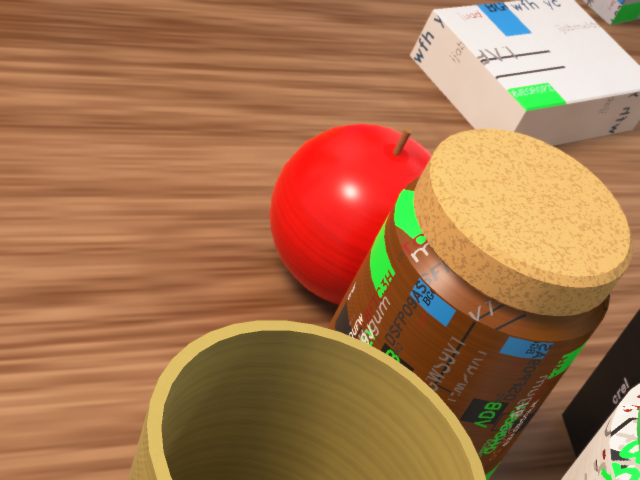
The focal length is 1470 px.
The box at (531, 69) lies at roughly sixty-three centimetres from the camera.
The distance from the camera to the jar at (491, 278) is thirty-eight centimetres.
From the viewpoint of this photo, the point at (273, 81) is sixty centimetres away.
